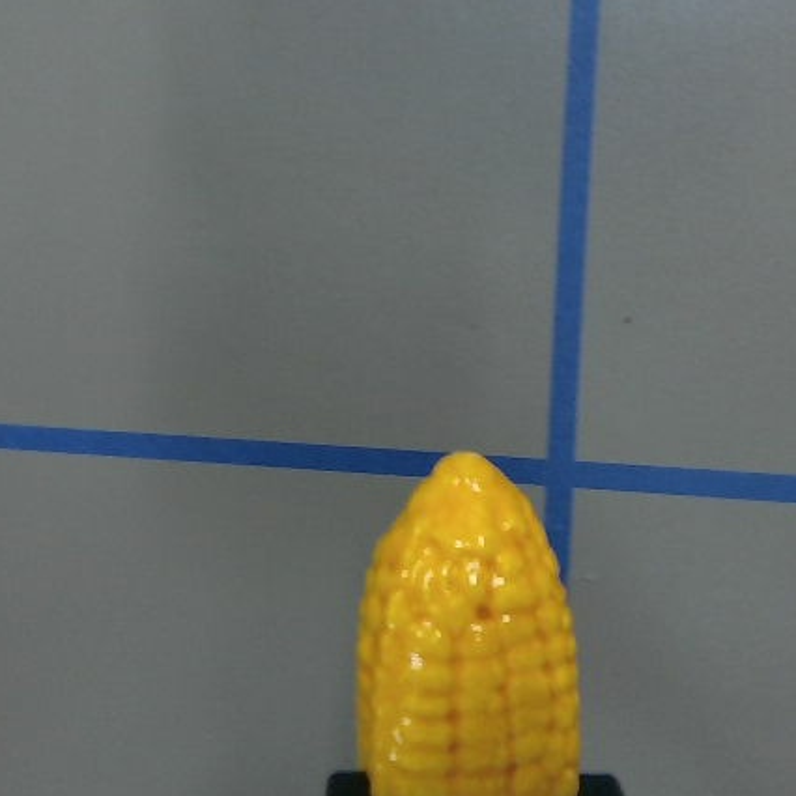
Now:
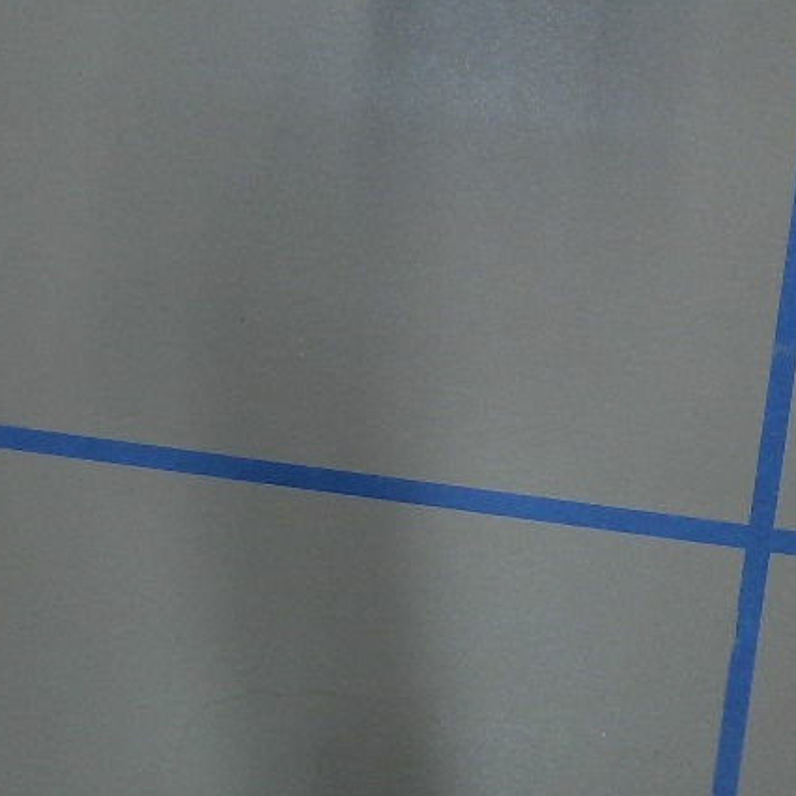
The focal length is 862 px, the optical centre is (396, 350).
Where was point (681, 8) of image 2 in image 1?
out of view
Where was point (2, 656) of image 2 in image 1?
[792, 746]
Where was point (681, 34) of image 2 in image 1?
out of view
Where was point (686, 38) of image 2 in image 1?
out of view
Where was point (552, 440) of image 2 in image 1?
out of view
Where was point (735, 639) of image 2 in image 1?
out of view
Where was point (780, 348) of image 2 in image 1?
out of view
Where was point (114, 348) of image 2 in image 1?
out of view
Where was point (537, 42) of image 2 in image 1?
out of view
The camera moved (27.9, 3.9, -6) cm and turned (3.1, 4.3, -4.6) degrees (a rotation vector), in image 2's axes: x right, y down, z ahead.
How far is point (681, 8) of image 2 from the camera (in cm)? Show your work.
Same point in image 1: out of view, so can't triangulate
Estimated depth ≈ 35.6 cm
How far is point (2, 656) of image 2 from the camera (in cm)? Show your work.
Same point in image 1: (792, 746)
Lens distortion: small
With the camera's turn undone = (792, 746) rotated by (-3.1, -4.3, 4.6) degrees = (691, 819)
Parallax in x = 691 − 2 = 689 px
Pixels from centre = 691 − 396 = 295 px
Depth = (focal length × move right − pixels from centre × move ahead) / parallax = (862 × 27.9 − 295 × (-6)) / 689 = (24049.8 − (-1770)) / 689 = 25819.8 / 689 = 37.5 cm
